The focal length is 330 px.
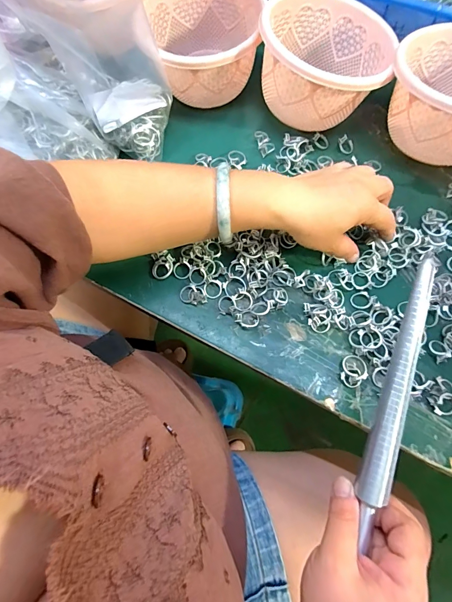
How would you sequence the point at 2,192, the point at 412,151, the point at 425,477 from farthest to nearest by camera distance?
the point at 425,477
the point at 412,151
the point at 2,192

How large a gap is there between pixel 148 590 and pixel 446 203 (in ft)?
1.391

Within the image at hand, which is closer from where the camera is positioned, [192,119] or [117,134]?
[117,134]

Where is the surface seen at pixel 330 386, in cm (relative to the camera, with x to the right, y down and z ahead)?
(9.4, 7.6, 30.6)

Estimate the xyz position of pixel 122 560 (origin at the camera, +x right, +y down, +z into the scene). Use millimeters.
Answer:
(-49, 122, 162)

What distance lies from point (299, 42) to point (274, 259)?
28.7 cm

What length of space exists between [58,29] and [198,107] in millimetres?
172

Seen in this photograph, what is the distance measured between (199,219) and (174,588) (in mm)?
230

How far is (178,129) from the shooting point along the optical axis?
0.409 metres

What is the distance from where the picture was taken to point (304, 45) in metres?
0.399

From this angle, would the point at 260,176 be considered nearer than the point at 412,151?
Yes

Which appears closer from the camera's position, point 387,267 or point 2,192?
point 2,192

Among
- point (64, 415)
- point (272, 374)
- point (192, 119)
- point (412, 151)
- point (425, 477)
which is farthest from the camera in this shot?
point (425, 477)

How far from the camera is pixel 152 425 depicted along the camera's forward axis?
8.11 inches

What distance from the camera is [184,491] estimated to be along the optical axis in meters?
0.202

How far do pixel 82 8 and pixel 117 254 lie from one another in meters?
0.287

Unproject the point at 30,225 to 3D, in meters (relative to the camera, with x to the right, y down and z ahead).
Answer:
(-0.128, -0.050, 0.212)

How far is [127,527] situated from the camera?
0.559 ft

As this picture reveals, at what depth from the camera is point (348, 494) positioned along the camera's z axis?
0.252 meters

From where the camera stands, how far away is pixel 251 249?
0.335m

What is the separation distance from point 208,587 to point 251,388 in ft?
2.858

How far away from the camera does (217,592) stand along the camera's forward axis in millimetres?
184

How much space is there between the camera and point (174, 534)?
181 millimetres
